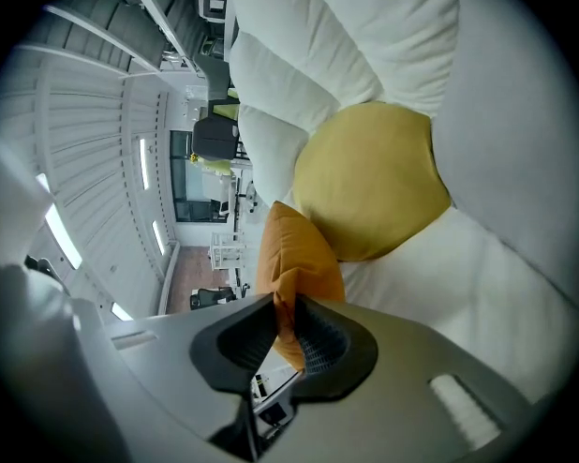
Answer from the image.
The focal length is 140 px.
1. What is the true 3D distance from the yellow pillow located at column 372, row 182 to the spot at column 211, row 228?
About 598 centimetres
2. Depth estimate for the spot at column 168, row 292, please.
About 352 centimetres
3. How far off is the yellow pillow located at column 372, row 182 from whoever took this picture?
About 19 centimetres
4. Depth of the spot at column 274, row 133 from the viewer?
About 38 centimetres
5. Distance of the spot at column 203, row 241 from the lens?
About 538 centimetres
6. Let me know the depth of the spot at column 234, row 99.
About 60 centimetres
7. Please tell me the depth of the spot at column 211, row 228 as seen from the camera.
About 523 centimetres
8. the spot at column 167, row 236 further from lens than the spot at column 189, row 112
Yes
